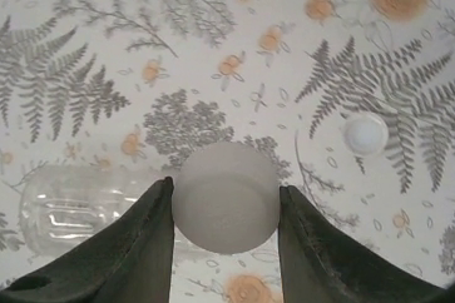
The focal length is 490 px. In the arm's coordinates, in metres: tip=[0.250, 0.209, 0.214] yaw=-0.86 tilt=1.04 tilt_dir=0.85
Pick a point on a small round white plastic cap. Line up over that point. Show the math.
Small round white plastic cap: at (226, 204)
Where the gripper would land: (227, 194)
Gap right in the picture ≈ 0.002 m
Gap up in the picture ≈ -0.003 m
Picture right, in the arm's axes = (cos(yaw), sin(yaw)) = (cos(-0.86), sin(-0.86)) = (0.652, -0.758)
Picture up, in the arm's axes = (-sin(yaw), cos(yaw)) = (0.758, 0.652)
Move = gap right · picture right + gap up · picture up = 0.002 · (0.652, -0.758) + (-0.003) · (0.758, 0.652) = (-0.001, -0.003) m
Goal = tip + move = (0.250, 0.209) + (-0.001, -0.003) = (0.249, 0.206) m
Distance to move = √((-0.001)² + (-0.003)²) = 0.003 m
Already lined up (within 0.02 m)? 0.003 < 0.02, so yes
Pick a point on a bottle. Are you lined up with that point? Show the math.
Bottle: at (70, 202)
Where the gripper would land: (227, 194)
Gap right in the picture ≈ -0.180 m
Gap up in the picture ≈ -0.001 m
Picture right, in the arm's axes = (cos(yaw), sin(yaw)) = (cos(-0.86), sin(-0.86)) = (0.652, -0.758)
Picture up, in the arm's axes = (-sin(yaw), cos(yaw)) = (0.758, 0.652)
Move = gap right · picture right + gap up · picture up = -0.180 · (0.652, -0.758) + (-0.001) · (0.758, 0.652) = (-0.118, 0.136) m
Goal = tip + move = (0.250, 0.209) + (-0.118, 0.136) = (0.132, 0.345) m
Distance to move = √((-0.118)² + 0.136²) = 0.180 m
Lined up (within 0.02 m)? 0.180 ≥ 0.02, so no
